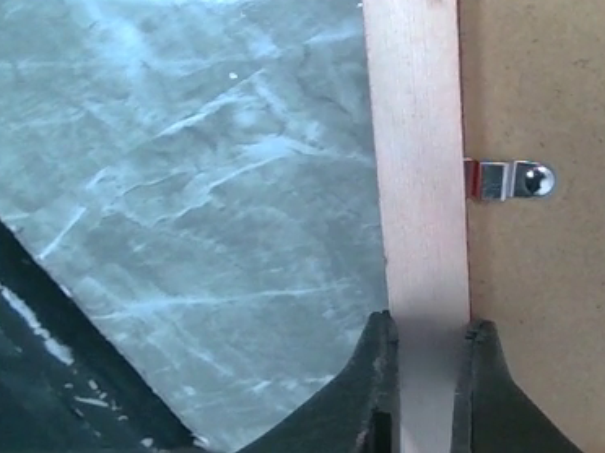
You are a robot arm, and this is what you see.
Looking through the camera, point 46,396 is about 0.19 m away.
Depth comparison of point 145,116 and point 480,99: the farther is point 145,116.
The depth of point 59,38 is 0.15 m.
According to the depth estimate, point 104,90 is 0.16 m from the camera.
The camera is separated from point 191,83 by 0.15 m.
